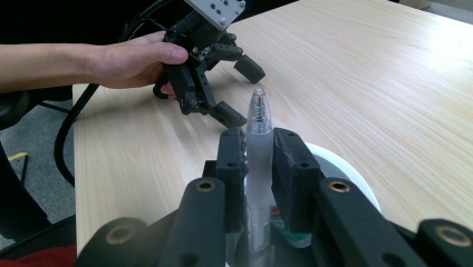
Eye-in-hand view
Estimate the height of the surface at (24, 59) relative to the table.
Approximately 3.8 inches

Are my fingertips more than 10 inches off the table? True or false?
False

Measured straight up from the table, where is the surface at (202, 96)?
Approximately 2.0 inches

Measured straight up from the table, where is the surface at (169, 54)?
Approximately 3.8 inches

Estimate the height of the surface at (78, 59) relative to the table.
Approximately 3.5 inches

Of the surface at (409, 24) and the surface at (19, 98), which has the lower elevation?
The surface at (409, 24)

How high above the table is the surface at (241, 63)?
Approximately 1.3 inches

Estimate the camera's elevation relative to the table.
Approximately 8.2 inches

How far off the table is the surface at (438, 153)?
Approximately 0.0 inches

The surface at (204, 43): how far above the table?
Approximately 3.7 inches

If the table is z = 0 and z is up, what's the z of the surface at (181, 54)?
Approximately 3.7 inches

